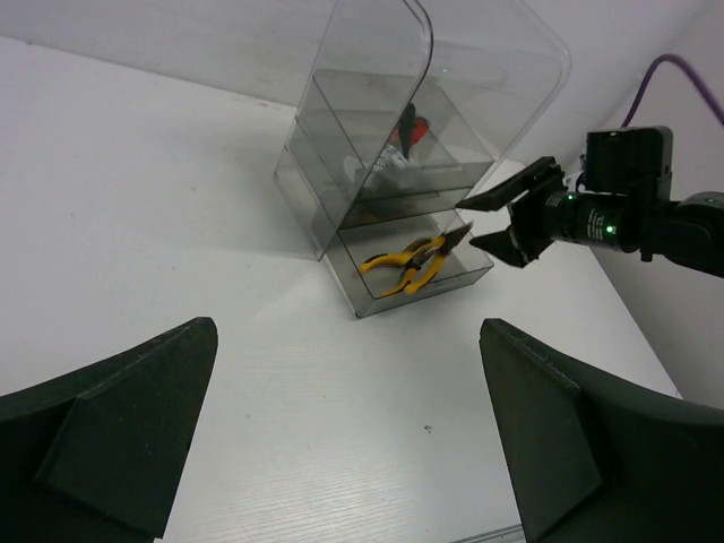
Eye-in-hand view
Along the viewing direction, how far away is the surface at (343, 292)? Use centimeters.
57.0cm.
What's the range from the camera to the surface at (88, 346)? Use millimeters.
406mm.
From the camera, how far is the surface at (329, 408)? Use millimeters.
468mm.
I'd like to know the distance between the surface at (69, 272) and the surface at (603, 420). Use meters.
0.498m.
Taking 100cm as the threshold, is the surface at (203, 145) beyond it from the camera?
No.
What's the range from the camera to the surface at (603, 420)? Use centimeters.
7.4cm.
